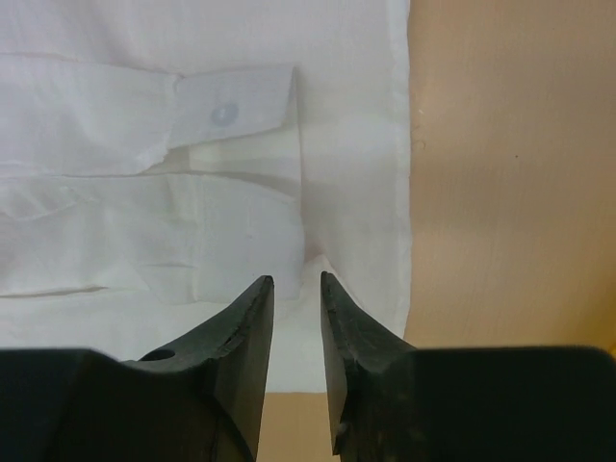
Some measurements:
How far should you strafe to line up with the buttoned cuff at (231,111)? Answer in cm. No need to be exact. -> left: 3
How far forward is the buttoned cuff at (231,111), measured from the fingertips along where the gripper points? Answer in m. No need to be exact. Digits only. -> 0.09
